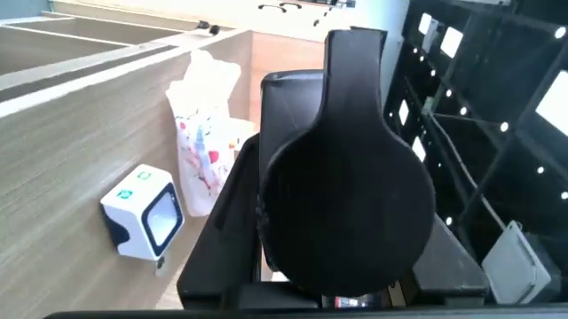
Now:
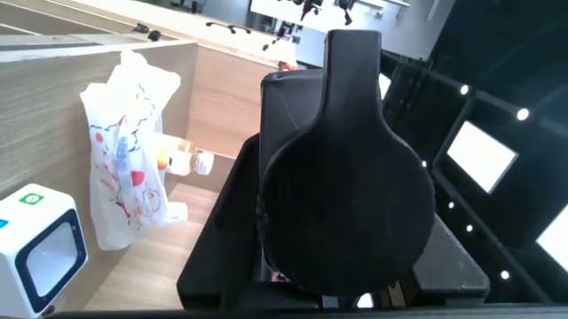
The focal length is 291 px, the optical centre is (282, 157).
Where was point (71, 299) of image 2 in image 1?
[174, 254]
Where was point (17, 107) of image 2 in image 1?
[128, 108]
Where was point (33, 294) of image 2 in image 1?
[153, 243]
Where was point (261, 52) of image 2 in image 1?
[312, 29]
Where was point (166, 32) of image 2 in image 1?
[224, 23]
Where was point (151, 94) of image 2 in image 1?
[218, 84]
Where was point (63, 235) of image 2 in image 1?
[167, 202]
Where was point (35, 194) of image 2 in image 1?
[145, 172]
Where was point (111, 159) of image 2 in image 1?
[192, 142]
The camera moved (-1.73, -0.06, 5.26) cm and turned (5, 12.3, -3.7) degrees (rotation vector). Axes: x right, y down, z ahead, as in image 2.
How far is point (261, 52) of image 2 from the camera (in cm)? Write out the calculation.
Same point in image 1: (312, 29)
Lens distortion: small
With the camera's turn undone = (312, 29) rotated by (-5, -12.3, 3.7) degrees = (256, 59)
Parallax in y = 59 - 52 = 7 px, too small to triangulate
Depth: about 88.8 cm
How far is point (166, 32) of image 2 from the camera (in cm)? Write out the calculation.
Same point in image 1: (224, 23)
Lens distortion: small
With the camera's turn undone = (224, 23) rotated by (-5, -12.3, 3.7) degrees = (167, 40)
Parallax in y = 40 - 32 = 8 px, too small to triangulate
Depth: about 81.6 cm
